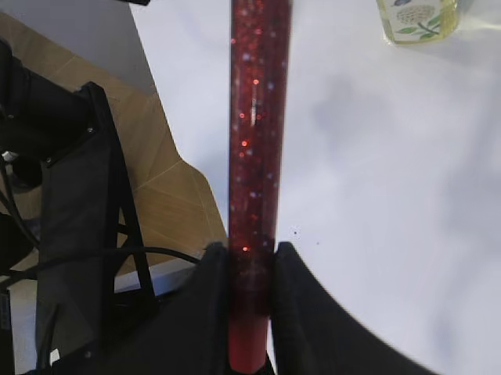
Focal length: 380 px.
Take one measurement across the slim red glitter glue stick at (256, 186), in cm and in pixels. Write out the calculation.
Real size ≈ 1.3 cm
Opposite edges: (229, 186), (278, 187)
Apparent size = sqrt((278 - 229)^2 + (187 - 186)^2) = 49 px
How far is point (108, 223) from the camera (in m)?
0.489
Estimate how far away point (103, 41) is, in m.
1.174
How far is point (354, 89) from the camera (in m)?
0.376
